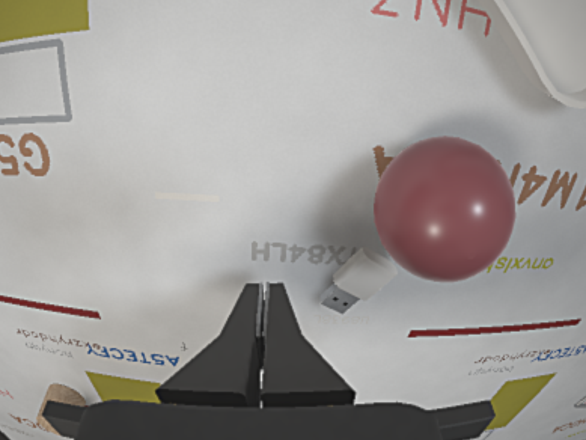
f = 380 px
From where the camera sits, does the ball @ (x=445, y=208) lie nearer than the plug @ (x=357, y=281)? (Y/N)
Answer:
Y
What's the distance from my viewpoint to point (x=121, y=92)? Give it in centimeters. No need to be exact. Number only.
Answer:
11
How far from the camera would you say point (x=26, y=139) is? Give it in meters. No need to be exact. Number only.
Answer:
0.11
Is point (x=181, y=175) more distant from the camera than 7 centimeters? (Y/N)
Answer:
Y
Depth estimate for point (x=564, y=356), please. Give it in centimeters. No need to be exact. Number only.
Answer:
20
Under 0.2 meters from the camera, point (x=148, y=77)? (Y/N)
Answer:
Y
